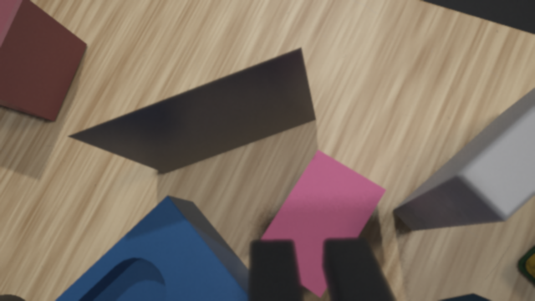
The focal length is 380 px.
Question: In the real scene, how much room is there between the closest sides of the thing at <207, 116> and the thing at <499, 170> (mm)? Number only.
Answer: 58

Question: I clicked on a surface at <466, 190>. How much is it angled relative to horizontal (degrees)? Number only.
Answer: 89

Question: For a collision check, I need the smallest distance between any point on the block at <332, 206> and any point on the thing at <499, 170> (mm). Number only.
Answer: 8

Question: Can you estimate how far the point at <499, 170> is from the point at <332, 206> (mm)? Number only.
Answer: 75

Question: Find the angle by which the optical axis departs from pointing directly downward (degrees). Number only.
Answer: 17

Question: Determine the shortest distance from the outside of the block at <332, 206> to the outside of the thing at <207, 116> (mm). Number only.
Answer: 25

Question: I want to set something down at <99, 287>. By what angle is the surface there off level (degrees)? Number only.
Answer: 89

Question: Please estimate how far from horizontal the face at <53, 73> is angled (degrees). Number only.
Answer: 90

